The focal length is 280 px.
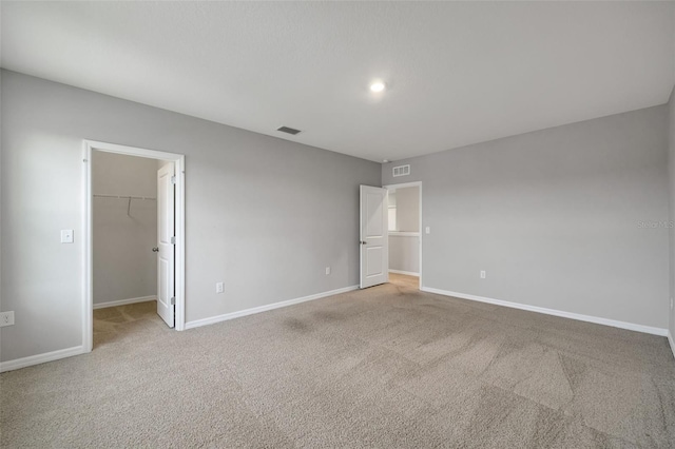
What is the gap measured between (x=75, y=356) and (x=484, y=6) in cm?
433

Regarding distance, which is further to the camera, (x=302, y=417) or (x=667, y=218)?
(x=667, y=218)

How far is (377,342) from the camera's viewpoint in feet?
9.68

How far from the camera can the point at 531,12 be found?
1731mm

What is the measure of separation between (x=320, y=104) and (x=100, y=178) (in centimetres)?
371

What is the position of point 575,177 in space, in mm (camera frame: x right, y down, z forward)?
(3085, -609, 3629)

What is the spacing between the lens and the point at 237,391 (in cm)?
210

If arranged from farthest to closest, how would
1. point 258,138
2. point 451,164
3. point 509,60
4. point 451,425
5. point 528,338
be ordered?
1. point 451,164
2. point 258,138
3. point 528,338
4. point 509,60
5. point 451,425

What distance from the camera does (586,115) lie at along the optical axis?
3369mm

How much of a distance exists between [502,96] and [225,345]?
3.83 meters

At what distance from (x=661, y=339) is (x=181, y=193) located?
5.52 meters

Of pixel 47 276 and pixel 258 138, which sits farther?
pixel 258 138

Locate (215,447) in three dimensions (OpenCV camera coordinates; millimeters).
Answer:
(-682, 1250, 1567)

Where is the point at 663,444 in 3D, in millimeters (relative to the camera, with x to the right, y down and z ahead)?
(1831, 1233, 1569)

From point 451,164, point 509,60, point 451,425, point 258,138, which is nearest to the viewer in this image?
point 451,425

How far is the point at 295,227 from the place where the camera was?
14.6 feet

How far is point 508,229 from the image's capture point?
420 cm

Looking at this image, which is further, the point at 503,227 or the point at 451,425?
the point at 503,227

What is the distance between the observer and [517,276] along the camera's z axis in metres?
4.13

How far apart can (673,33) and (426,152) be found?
3194 millimetres

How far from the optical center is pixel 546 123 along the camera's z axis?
12.0 feet

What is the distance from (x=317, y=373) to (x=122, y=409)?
1364 mm

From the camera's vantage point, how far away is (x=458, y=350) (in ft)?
9.04
